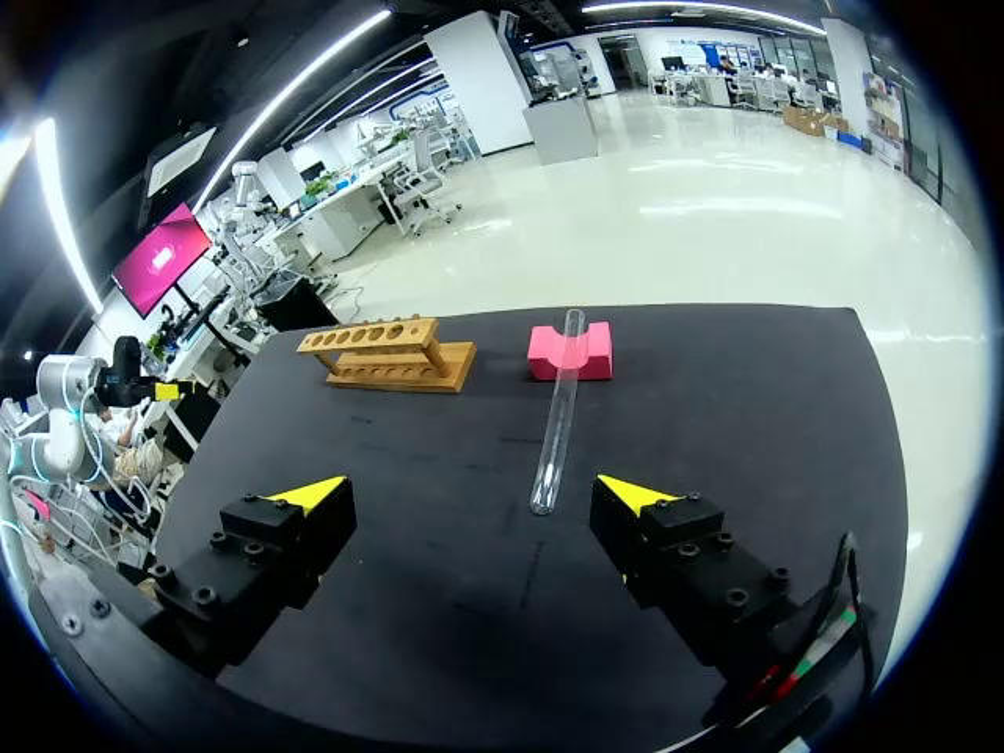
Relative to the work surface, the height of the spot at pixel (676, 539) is 18 cm.
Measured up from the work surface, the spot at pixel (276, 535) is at 22 cm.
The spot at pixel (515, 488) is 0 cm above the work surface.
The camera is 27 cm above the work surface.
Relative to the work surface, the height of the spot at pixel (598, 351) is 4 cm.
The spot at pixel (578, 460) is 0 cm above the work surface.
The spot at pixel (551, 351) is 3 cm above the work surface.
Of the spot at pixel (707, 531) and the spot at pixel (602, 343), the spot at pixel (602, 343) is lower.
